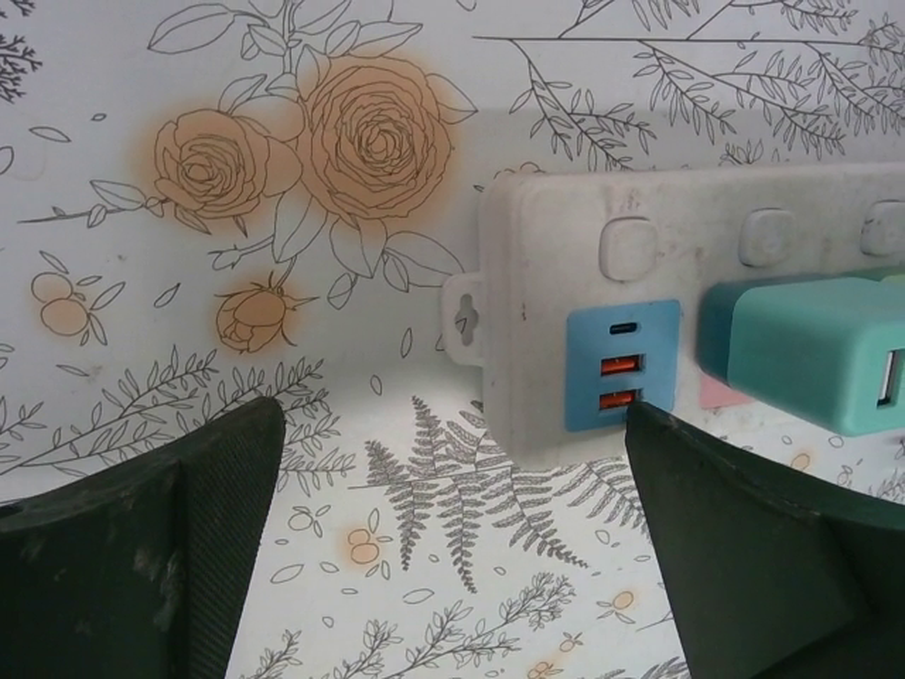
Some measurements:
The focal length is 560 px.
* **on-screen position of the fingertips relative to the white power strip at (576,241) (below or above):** below
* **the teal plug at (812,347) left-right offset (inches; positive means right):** +2.9
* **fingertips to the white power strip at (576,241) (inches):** 2.1
